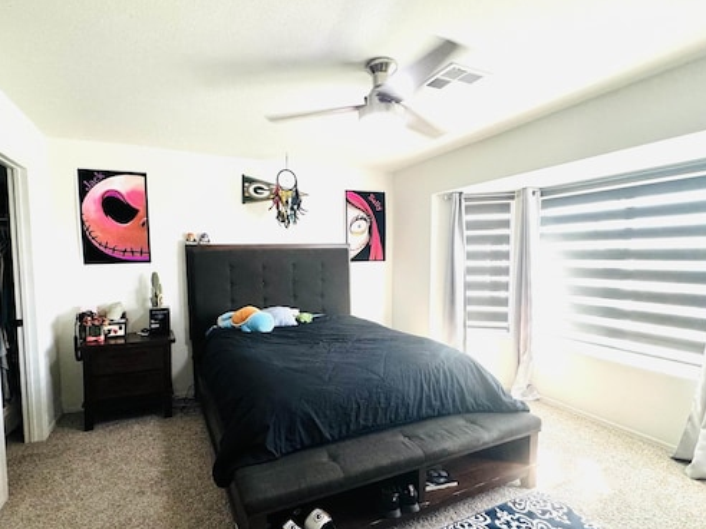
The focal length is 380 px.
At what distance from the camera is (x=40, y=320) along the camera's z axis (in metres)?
2.70

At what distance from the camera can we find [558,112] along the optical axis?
2879 mm

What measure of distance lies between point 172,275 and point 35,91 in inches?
68.9

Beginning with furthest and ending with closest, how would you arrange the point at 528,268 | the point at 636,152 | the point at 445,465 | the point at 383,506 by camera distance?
1. the point at 528,268
2. the point at 636,152
3. the point at 445,465
4. the point at 383,506

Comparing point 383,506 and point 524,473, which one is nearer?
point 383,506

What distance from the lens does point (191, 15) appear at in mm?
1625

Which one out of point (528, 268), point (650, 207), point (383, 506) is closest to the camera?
point (383, 506)

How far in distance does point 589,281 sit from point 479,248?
3.32 ft

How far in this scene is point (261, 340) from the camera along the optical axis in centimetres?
287

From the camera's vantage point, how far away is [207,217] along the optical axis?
12.1ft

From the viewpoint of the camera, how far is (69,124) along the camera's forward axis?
2.82m

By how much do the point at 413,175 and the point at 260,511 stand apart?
3726 mm

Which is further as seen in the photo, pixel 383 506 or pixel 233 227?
pixel 233 227

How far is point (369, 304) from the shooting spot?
460 centimetres

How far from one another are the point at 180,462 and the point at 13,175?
2.32m

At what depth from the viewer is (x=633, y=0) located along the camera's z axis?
1.66m

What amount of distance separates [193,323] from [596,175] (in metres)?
3.77

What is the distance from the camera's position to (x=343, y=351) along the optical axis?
255cm

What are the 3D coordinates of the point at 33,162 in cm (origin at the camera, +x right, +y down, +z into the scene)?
(-240, -76, 273)

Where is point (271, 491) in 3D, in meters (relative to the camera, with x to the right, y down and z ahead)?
(-0.34, 0.93, 1.48)

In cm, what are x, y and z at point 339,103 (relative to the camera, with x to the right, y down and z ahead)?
(-10, -109, 263)

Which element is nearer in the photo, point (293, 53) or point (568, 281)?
point (293, 53)

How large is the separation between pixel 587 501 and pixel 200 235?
356 cm
